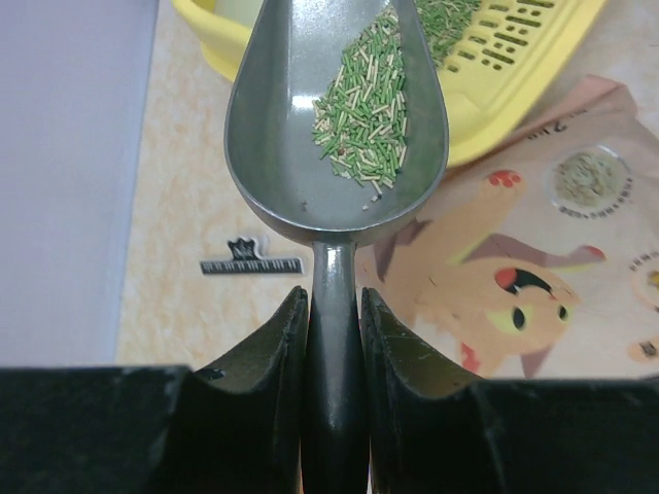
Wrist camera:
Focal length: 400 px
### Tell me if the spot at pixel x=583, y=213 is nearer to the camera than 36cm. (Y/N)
Y

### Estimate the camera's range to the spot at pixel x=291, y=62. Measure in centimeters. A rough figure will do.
18cm

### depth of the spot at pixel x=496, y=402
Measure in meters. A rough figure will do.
0.04m

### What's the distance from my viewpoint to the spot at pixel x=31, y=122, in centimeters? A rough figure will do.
49cm

